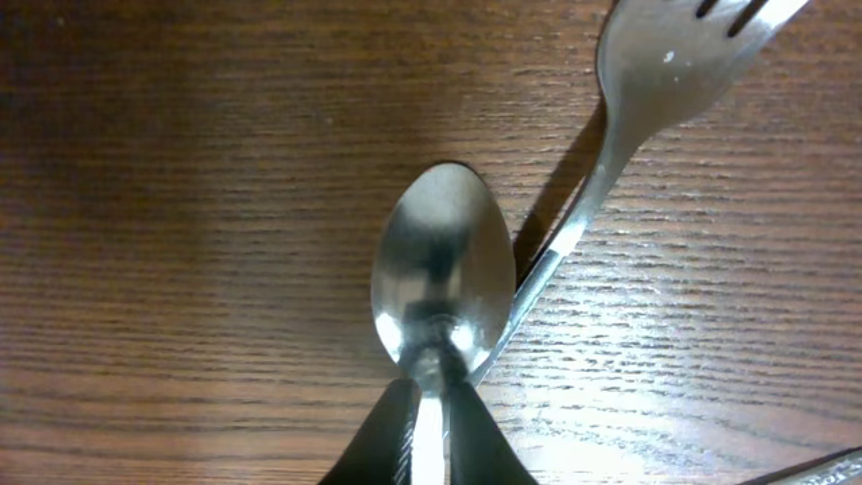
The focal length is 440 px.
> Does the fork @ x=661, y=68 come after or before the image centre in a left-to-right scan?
after
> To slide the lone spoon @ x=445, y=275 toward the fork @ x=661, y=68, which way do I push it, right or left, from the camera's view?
right
